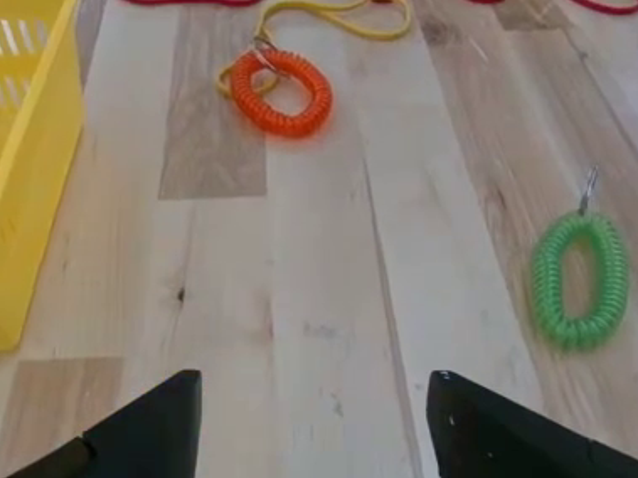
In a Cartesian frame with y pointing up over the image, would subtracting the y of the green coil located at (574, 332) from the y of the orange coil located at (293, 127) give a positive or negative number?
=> positive
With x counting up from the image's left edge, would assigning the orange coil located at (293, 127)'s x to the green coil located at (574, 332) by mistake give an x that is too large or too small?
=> too small
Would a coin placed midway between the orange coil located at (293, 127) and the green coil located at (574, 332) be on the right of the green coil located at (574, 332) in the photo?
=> no
